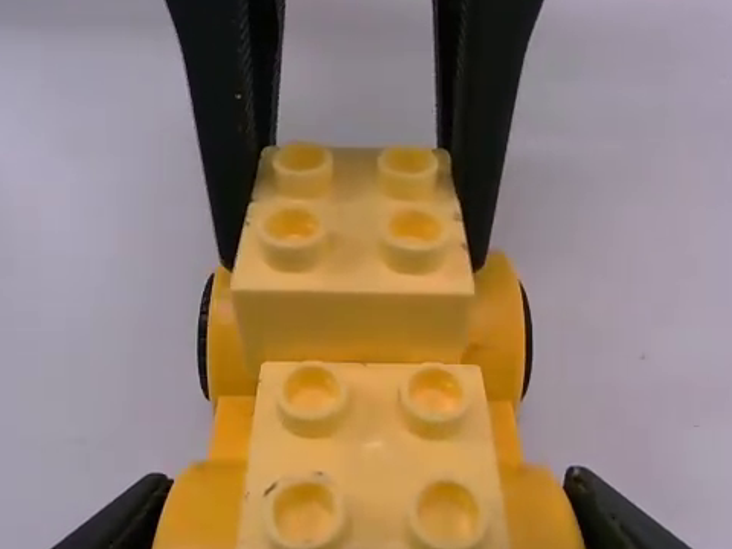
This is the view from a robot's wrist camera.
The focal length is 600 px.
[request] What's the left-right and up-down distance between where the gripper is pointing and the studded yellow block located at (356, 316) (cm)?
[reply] 0.1 centimeters to the left, 3.2 centimeters up
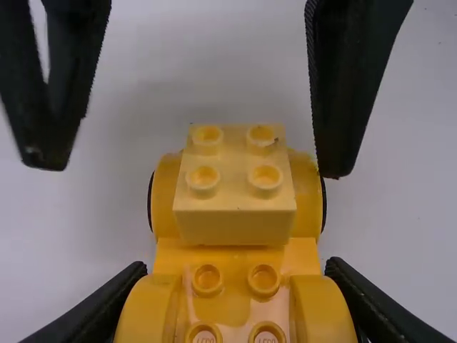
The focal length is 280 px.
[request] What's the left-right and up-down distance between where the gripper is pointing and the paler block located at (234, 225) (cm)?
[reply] 0.0 centimeters to the left, 2.5 centimeters up
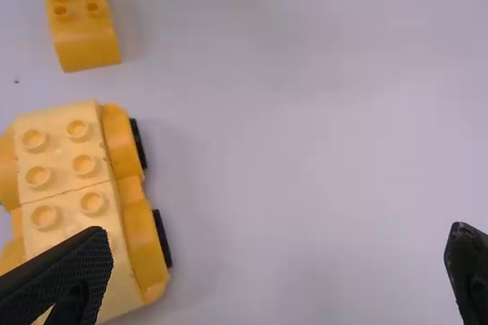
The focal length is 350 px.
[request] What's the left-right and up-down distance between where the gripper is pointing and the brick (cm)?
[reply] 10.6 centimeters to the left, 3.1 centimeters up
